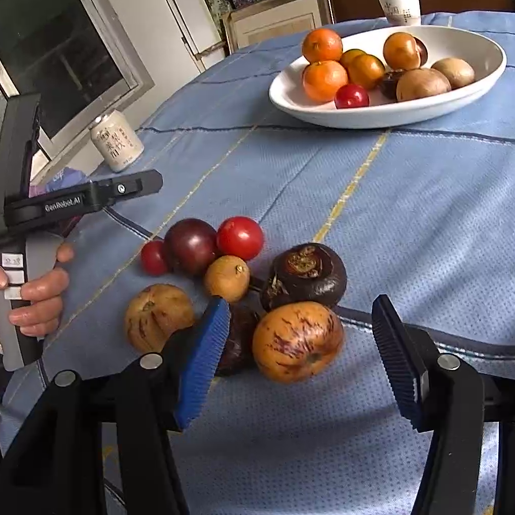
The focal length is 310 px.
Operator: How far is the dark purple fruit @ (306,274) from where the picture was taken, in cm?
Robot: 15.3 cm
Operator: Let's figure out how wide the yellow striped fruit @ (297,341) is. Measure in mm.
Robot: 41 mm
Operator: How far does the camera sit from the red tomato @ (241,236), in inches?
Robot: 7.3 in
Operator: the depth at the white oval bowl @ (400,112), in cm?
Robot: 20.7 cm
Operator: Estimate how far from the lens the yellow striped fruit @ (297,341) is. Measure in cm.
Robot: 12.1 cm
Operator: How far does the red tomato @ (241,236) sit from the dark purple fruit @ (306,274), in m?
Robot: 0.054 m
